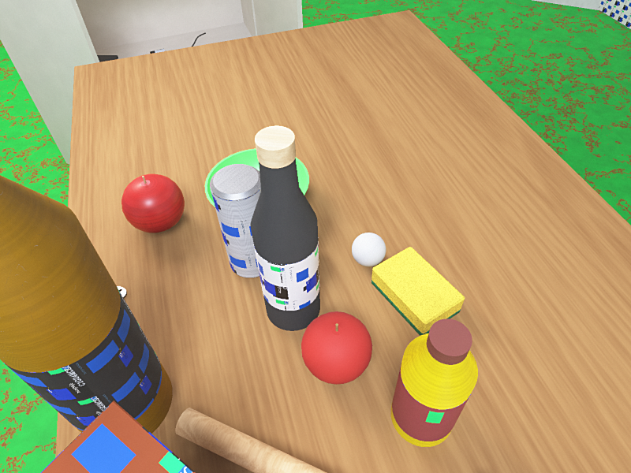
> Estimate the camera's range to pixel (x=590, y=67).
Pixel (x=590, y=67) sits about 213.6 centimetres away.
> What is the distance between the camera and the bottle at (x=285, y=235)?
Approximately 40.3 centimetres.
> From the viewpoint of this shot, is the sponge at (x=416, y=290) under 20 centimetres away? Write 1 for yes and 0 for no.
0
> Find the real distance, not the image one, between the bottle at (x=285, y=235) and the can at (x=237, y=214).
I'd say 9.2 centimetres.
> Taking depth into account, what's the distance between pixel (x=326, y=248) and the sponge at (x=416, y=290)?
Roughly 13.0 centimetres in a straight line.
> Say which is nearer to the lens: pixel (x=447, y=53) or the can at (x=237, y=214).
Pretty sure it's the can at (x=237, y=214).
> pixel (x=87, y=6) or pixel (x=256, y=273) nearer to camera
Going with pixel (x=256, y=273).
